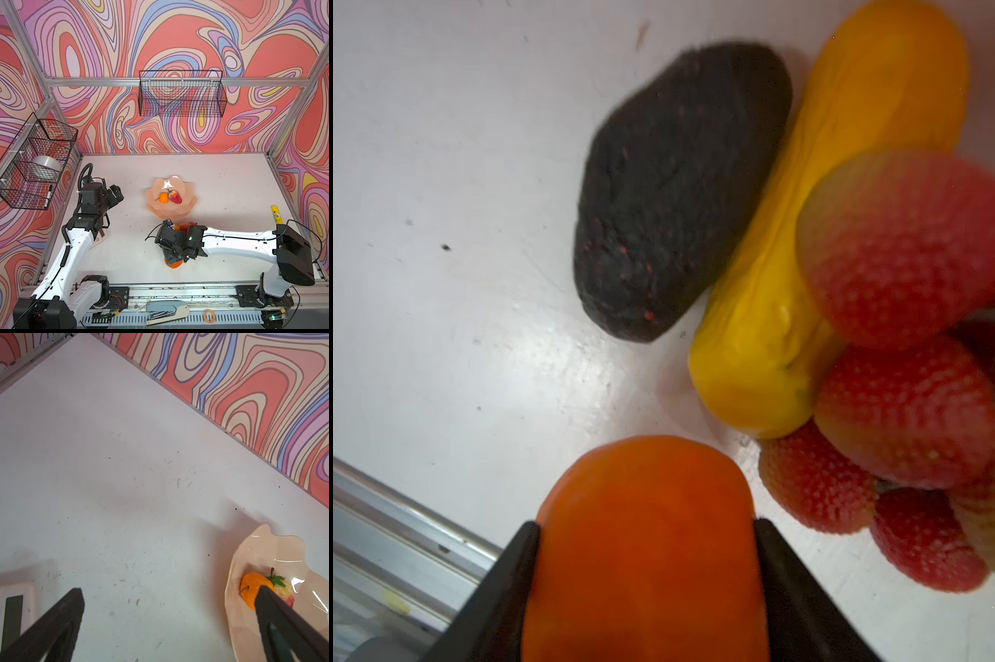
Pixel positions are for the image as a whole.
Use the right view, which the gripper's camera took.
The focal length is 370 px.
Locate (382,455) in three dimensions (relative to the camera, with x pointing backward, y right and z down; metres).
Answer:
(-0.174, -0.138, 0.057)

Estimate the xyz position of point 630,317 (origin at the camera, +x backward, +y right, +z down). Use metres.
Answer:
(-0.108, -0.010, -0.004)

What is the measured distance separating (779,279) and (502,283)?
0.11 m

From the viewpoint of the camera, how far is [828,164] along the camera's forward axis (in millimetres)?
94

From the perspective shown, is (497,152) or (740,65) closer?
(740,65)

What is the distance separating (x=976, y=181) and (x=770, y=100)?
0.06m

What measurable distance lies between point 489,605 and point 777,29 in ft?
0.56

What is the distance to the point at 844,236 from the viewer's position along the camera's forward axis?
0.238 feet

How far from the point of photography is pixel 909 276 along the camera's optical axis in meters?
0.07

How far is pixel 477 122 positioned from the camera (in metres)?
0.14

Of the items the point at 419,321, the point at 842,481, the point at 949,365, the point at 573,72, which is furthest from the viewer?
the point at 419,321

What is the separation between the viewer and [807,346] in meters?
0.10

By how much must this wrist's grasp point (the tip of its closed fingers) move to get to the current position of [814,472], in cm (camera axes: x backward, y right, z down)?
(-2.4, 5.3, -0.9)

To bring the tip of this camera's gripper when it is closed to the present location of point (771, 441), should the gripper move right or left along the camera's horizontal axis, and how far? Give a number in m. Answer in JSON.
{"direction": "right", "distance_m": 0.043}

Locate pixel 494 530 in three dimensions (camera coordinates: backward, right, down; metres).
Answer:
(-0.175, -0.082, 0.090)

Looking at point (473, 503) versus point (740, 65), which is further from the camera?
point (473, 503)

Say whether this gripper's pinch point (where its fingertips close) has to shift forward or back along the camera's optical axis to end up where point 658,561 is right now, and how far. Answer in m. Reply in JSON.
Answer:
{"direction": "back", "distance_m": 0.021}

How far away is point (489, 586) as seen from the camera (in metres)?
0.07

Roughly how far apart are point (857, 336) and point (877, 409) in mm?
17

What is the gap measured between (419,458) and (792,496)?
167 mm

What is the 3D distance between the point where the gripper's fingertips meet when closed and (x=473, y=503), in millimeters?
120

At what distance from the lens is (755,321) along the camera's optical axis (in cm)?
10.1

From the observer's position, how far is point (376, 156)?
0.488 ft

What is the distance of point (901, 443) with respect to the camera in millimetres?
83

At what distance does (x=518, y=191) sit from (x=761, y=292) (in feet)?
0.35

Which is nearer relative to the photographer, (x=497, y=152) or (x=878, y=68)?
(x=878, y=68)

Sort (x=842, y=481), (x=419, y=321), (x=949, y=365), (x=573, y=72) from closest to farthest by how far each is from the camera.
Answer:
1. (x=949, y=365)
2. (x=842, y=481)
3. (x=573, y=72)
4. (x=419, y=321)
